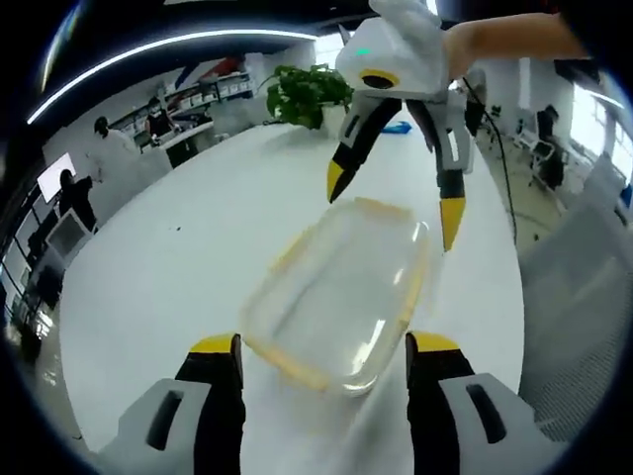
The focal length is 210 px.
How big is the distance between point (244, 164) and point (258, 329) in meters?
0.522

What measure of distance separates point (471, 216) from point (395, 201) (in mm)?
141

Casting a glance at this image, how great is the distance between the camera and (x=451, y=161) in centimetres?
13.3

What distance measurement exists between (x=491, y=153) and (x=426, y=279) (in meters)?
3.846

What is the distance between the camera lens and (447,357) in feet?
0.233

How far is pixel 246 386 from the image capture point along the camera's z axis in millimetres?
152

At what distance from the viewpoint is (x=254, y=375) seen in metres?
0.162

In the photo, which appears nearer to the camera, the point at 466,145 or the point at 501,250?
the point at 466,145

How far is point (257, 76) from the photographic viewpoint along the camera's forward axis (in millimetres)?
4177

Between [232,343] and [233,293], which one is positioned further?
[233,293]

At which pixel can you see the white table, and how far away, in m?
[178, 257], 0.298 m

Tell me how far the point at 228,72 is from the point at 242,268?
5.837m

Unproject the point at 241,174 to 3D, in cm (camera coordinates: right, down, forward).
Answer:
(-21.7, -16.9, 51.5)

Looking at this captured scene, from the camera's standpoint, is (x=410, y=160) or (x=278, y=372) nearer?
(x=278, y=372)

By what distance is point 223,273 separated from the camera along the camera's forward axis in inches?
10.35

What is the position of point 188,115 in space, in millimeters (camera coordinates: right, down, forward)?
(-3092, -2809, 3467)

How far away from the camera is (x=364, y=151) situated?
0.627ft

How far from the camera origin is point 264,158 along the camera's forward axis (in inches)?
23.05

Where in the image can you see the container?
[341, 292]
